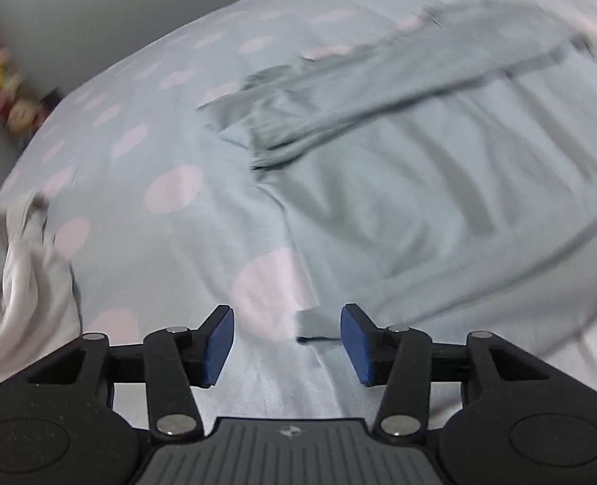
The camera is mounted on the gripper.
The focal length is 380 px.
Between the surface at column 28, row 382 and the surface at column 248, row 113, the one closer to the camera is the surface at column 28, row 382.
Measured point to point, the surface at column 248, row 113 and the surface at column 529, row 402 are 42.3 cm apart.
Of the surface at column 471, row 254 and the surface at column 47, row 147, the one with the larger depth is the surface at column 47, row 147.
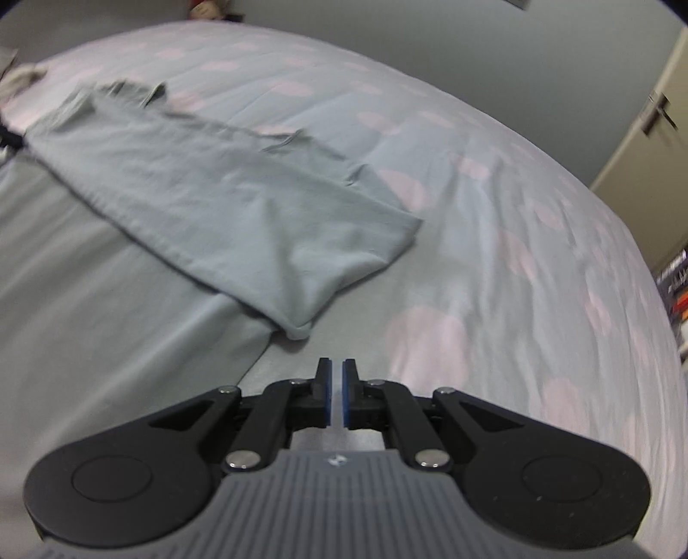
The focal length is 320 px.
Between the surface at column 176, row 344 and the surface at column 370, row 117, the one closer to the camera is the surface at column 176, row 344.
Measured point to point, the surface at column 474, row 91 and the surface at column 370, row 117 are 120.9 cm apart.
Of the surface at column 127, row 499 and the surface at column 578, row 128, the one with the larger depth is the surface at column 578, row 128.
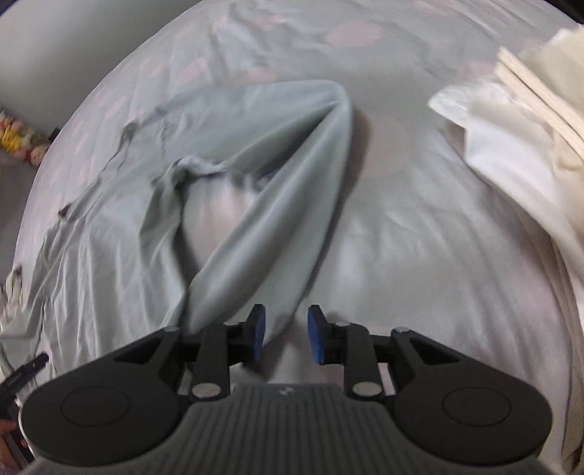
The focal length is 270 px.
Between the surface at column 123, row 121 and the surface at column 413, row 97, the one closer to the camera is the surface at column 413, row 97.
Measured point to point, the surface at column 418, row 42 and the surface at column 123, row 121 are 51.1 cm apart.
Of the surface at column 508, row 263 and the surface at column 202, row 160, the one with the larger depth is the surface at column 202, row 160.
